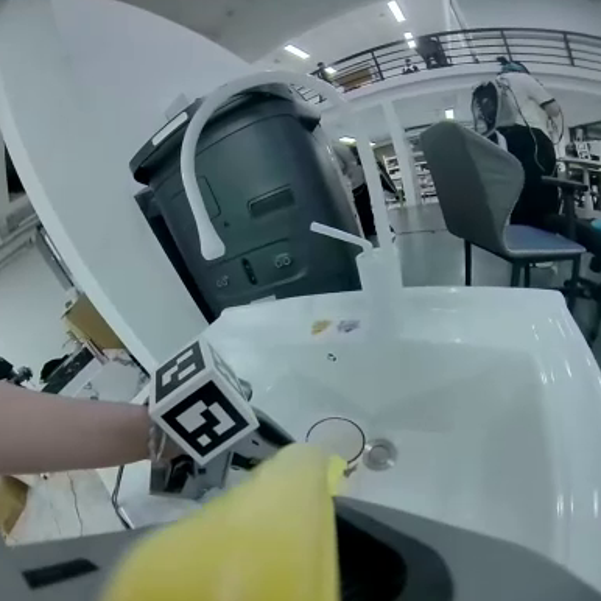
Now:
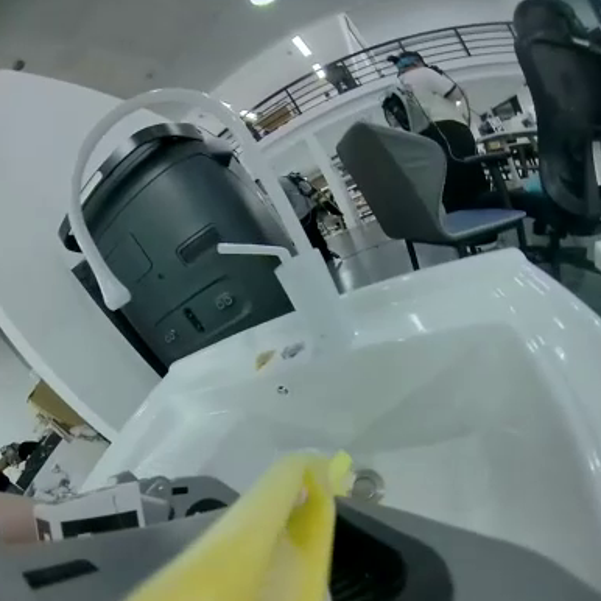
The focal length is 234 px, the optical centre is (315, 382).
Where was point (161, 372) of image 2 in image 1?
[207, 314]
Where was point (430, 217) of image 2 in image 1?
[495, 229]
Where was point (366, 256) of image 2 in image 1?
[419, 238]
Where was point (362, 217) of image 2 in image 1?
[423, 196]
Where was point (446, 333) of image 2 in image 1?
[480, 349]
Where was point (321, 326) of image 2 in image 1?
[379, 312]
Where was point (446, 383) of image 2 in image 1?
[468, 388]
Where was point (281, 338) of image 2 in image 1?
[339, 312]
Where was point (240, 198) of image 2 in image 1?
[317, 164]
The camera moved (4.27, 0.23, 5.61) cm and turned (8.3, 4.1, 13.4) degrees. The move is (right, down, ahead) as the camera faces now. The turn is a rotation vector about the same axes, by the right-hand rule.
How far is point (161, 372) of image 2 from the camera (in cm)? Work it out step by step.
In image 1: (207, 314)
Lens distortion: too large to triangulate
Depth ≈ 74.6 cm
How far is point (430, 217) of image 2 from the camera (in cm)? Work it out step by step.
In image 1: (495, 229)
Lens distortion: too large to triangulate
Depth ≈ 54.7 cm
